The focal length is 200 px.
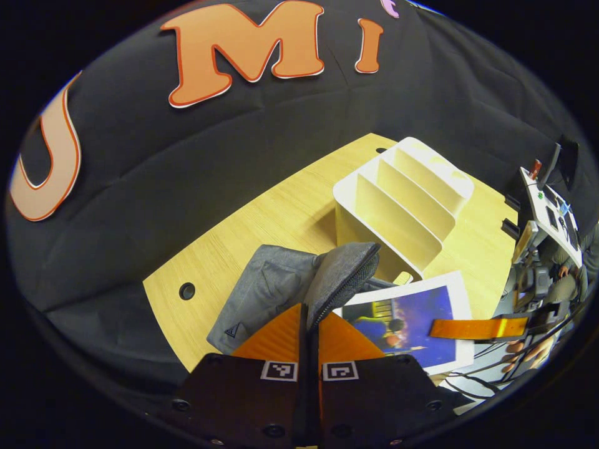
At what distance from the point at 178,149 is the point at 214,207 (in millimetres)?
233

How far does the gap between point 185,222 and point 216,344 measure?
0.359 meters

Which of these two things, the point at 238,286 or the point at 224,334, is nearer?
the point at 224,334

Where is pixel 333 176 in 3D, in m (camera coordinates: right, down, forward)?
(0.117, -0.190, 0.665)

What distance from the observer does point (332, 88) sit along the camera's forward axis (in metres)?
0.468

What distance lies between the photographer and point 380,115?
2.516 feet

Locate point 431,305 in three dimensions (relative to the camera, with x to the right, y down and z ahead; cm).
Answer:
(13.9, 9.7, 16.1)

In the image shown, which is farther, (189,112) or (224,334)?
(224,334)

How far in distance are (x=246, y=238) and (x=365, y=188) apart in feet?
1.134

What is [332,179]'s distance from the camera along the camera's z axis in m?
0.656

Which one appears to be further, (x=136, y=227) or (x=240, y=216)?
(x=240, y=216)

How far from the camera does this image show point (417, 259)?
15.65 inches

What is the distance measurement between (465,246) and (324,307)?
0.544m

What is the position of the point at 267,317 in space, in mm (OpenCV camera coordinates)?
(-66, 214, 361)

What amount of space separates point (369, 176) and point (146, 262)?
2.185 feet

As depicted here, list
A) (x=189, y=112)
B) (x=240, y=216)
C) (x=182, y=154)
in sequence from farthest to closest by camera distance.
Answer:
(x=240, y=216)
(x=182, y=154)
(x=189, y=112)

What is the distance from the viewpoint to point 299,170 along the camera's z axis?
69.2cm

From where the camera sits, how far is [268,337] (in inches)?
3.58

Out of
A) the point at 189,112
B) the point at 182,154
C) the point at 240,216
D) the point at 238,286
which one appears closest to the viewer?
the point at 189,112

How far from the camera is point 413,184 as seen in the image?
39.2 centimetres

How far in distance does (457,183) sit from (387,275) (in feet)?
1.065

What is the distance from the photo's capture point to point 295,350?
79mm

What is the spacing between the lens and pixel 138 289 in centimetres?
48.3
